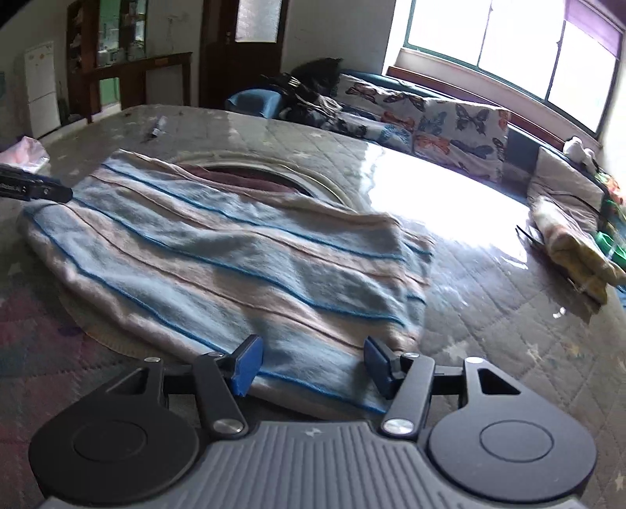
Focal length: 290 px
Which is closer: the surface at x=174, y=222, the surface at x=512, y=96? The surface at x=174, y=222
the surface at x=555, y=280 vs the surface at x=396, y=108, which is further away The surface at x=396, y=108
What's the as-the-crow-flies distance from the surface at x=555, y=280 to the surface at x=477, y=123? 1.59 metres
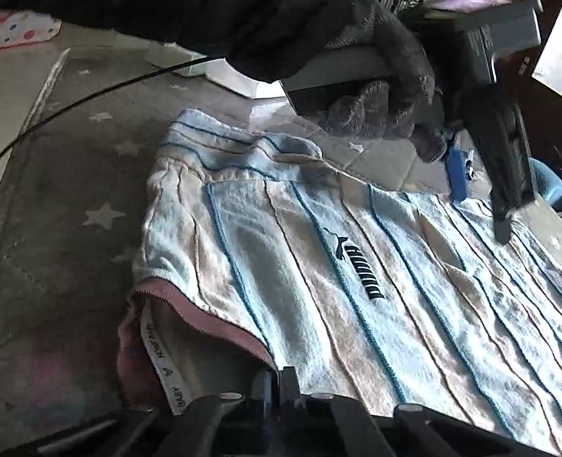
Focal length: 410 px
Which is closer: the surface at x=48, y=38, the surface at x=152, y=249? The surface at x=152, y=249
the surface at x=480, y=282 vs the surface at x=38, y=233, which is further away The surface at x=480, y=282
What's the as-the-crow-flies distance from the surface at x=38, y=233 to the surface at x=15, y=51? 3.11 metres
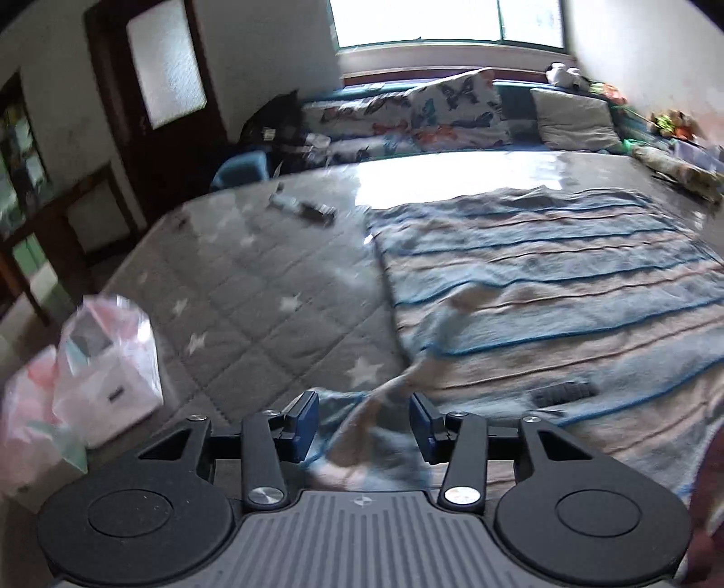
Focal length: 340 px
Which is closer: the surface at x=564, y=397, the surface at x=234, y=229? The surface at x=564, y=397
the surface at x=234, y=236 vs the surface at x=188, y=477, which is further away The surface at x=234, y=236
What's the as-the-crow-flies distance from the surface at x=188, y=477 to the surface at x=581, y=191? 0.52 metres
